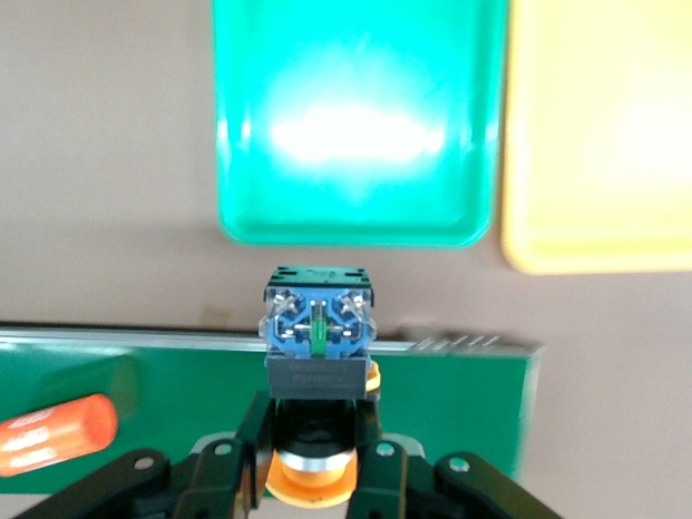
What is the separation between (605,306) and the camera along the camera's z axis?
0.446m

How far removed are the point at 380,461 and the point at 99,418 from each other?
352 mm

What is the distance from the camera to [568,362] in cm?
45.7

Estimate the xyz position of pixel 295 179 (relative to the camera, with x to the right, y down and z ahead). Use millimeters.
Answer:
(-48, -77, 416)

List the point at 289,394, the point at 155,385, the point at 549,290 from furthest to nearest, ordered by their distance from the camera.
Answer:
1. the point at 549,290
2. the point at 155,385
3. the point at 289,394

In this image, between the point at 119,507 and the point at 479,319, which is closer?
the point at 119,507

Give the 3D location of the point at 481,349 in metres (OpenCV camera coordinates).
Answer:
(0.121, 0.080, 0.383)

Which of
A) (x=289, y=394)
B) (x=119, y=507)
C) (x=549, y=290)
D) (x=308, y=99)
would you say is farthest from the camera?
(x=549, y=290)

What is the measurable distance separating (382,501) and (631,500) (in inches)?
22.18

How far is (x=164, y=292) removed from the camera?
43.5cm

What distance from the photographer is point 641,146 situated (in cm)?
41.5

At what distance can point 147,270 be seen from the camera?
0.430 metres

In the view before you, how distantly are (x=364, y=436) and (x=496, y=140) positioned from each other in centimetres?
33.5

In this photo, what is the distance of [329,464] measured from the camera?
0.138 meters

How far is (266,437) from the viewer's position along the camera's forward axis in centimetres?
14.0

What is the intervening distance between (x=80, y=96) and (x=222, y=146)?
0.480ft

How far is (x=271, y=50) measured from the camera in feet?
1.291

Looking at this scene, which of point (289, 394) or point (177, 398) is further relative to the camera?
point (177, 398)

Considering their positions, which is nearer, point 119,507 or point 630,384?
point 119,507

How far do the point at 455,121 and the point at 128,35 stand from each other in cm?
31.1

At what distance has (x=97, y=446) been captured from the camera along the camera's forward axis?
0.369 m

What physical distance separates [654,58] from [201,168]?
43.9cm

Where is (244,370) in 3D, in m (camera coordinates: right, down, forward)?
(-0.089, 0.097, 0.376)
